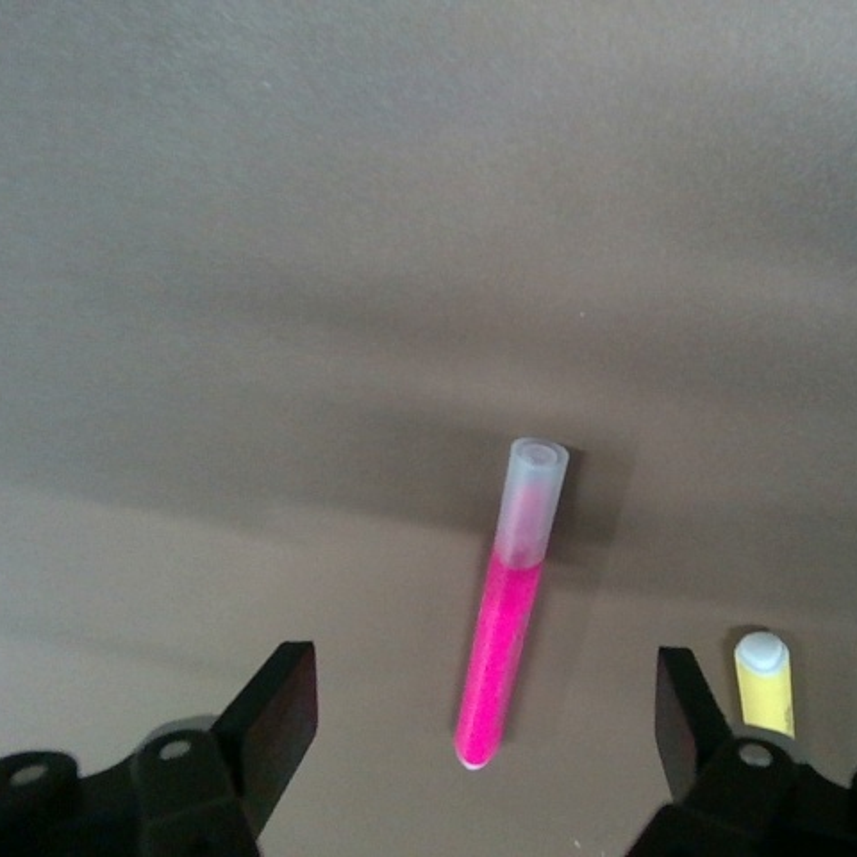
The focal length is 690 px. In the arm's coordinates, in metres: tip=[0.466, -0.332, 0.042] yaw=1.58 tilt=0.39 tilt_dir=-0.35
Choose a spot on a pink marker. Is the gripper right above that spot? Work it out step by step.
Pink marker: at (507, 625)
Spot straight below the gripper: (512, 585)
Error right in the picture: about -0.002 m
Error up in the picture: about -0.017 m
Picture right, in the arm's axes = (cos(yaw), sin(yaw)) = (cos(1.58), sin(1.58)) = (-0.009, 1.000)
Picture up, in the arm's axes = (-sin(yaw), cos(yaw)) = (-1.000, -0.009)
Move = error right * picture right + error up * picture up = -0.002 * (-0.009, 1.000) + (-0.017) * (-1.000, -0.009) = (0.017, -0.002) m
New position = tip + move = (0.466, -0.332) + (0.017, -0.002) = (0.483, -0.334) m
Length of the move = sqrt(0.017^2 + (-0.002)^2) = 0.017 m
Lined up (within 0.02 m)? 0.017 < 0.02, so yes
